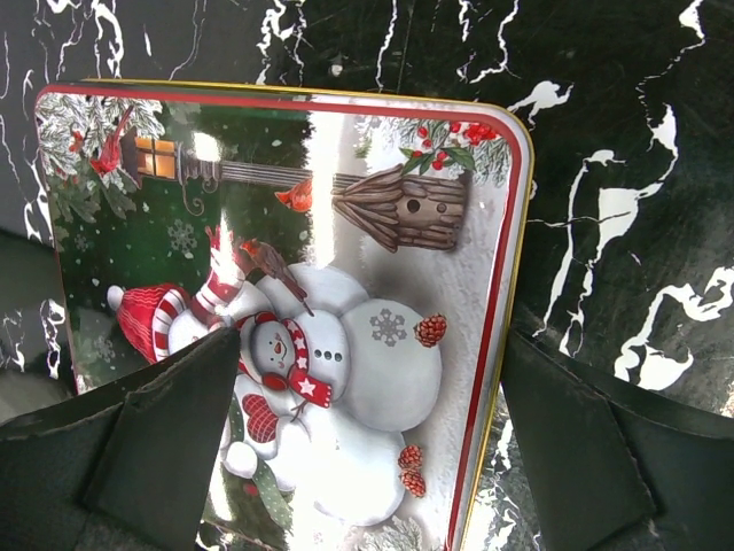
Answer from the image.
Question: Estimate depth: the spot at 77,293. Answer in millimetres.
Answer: 175

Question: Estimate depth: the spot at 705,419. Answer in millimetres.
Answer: 74

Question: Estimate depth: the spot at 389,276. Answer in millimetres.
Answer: 126

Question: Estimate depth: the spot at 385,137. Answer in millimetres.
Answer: 117

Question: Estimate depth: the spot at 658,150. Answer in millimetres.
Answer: 150

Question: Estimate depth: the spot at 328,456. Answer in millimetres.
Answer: 149

